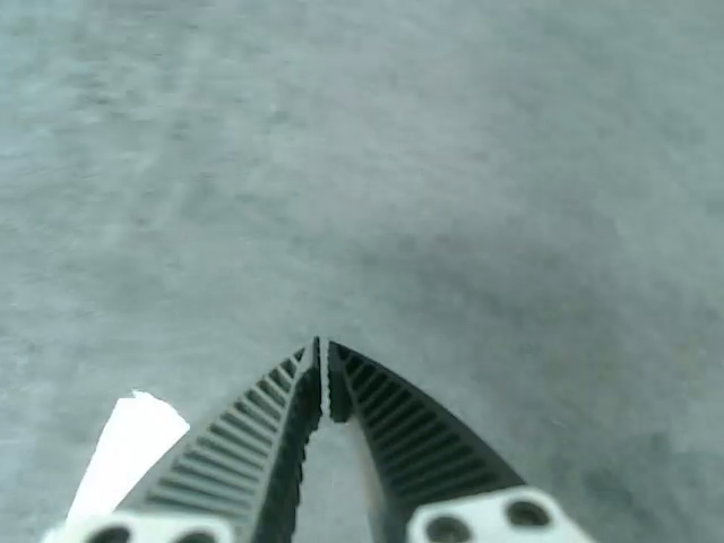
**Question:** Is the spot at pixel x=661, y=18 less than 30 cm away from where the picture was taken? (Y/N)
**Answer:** Y

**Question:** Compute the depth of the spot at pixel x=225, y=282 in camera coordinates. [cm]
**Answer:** 20.3

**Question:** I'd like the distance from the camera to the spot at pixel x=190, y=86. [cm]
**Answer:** 20.8

